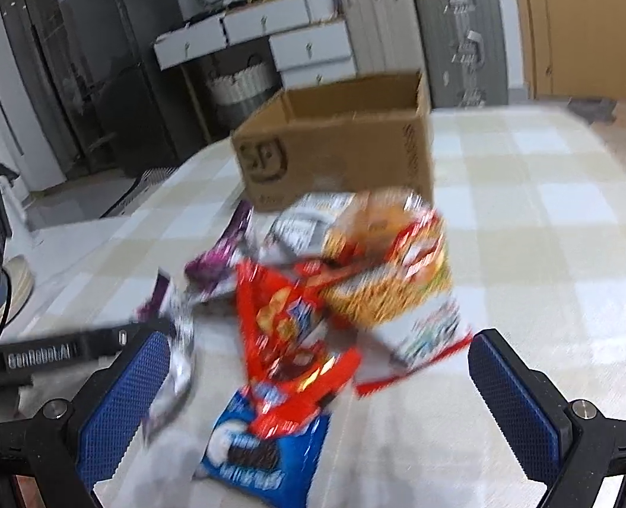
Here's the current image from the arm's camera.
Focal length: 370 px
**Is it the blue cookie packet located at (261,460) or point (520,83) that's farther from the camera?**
Point (520,83)

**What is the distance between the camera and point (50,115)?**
233.6 centimeters

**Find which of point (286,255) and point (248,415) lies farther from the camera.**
Point (286,255)

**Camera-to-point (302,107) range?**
53.3 centimeters

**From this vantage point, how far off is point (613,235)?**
28.1 centimeters

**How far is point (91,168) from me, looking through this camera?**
264.1 centimeters

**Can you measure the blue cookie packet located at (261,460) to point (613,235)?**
37.6 centimeters

